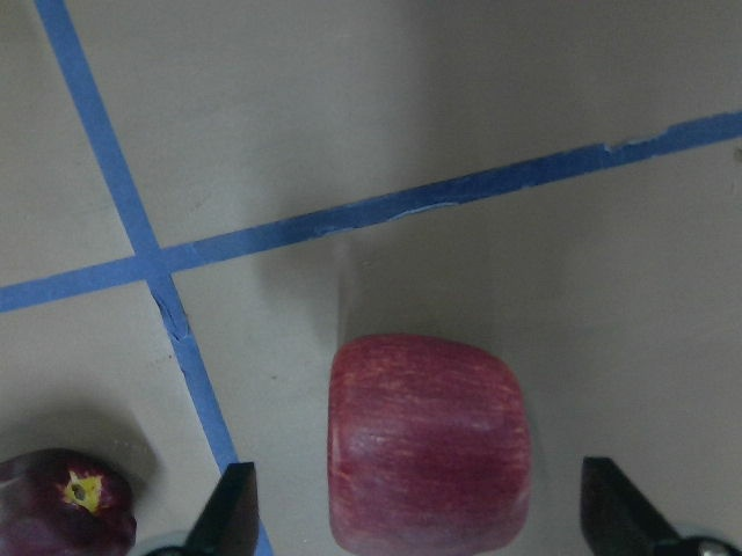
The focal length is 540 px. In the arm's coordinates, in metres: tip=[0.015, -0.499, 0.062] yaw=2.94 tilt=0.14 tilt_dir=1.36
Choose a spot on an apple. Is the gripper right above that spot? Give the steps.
Apple: at (429, 440)
Where the gripper would land: (415, 472)
Gap right in the picture ≈ 0.004 m
Gap up in the picture ≈ 0.009 m
Picture right, in the arm's axes = (cos(yaw), sin(yaw)) = (cos(2.94), sin(2.94)) = (-0.980, 0.200)
Picture up, in the arm's axes = (-sin(yaw), cos(yaw)) = (-0.200, -0.980)
Move = gap right × picture right + gap up × picture up = 0.004 × (-0.980, 0.200) + 0.009 × (-0.200, -0.980) = (-0.006, -0.008) m
Target = tip + move = (0.015, -0.499) + (-0.006, -0.008) = (0.009, -0.507) m
Length of the move = √((-0.006)² + (-0.008)²) = 0.010 m
Lined up (within 0.02 m)? 0.010 < 0.02, so yes
